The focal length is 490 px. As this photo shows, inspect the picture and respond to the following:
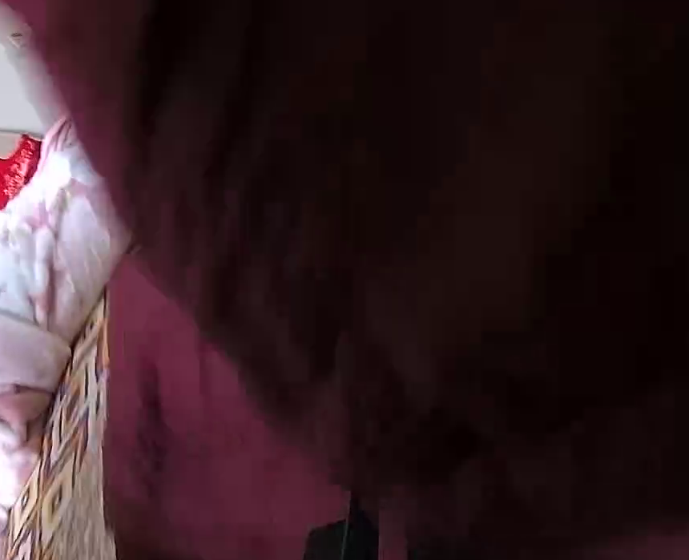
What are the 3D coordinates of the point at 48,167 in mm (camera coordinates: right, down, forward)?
(-463, -193, 663)

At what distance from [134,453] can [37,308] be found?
445 mm

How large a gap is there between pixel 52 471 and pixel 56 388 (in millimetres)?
169

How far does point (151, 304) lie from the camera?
28.2cm

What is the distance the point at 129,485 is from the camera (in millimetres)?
232

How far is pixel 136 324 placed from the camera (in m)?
0.28

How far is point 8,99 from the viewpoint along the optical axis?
1.33 meters

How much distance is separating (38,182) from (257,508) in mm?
674

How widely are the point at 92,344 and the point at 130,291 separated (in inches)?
13.46

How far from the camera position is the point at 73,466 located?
1.360 ft

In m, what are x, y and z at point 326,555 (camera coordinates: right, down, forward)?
(-0.004, 0.052, 0.083)

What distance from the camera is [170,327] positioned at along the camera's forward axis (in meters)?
0.27

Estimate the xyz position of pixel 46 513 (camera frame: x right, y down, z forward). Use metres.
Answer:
(-0.319, 0.226, 0.402)

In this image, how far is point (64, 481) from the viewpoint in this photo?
414 mm

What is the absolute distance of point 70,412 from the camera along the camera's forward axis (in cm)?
50.0

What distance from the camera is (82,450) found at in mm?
415
